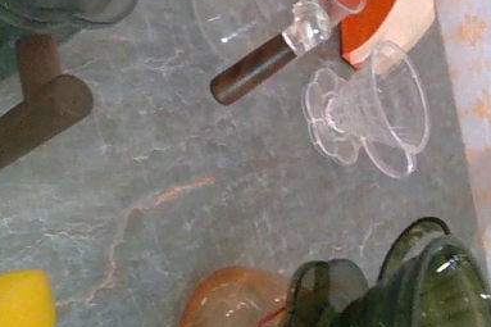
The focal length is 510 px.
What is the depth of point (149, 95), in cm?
34.4
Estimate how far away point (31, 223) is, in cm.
26.3
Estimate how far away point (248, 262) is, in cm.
37.4
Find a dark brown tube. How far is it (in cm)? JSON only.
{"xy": [249, 72], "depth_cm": 33.8}
